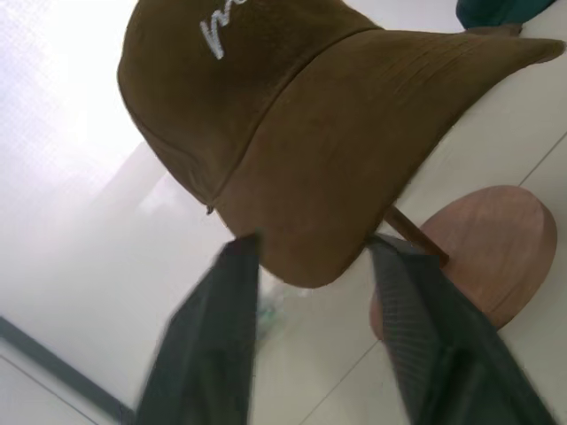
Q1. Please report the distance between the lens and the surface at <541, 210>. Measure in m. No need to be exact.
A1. 0.23 metres.

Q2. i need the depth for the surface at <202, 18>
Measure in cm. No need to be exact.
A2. 19 centimetres.

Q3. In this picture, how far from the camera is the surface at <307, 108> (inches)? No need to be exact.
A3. 7 inches.

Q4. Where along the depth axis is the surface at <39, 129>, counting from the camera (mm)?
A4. 808 millimetres.

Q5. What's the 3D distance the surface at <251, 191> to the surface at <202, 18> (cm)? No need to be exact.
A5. 10 centimetres.

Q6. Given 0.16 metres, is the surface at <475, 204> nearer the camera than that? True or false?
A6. False.

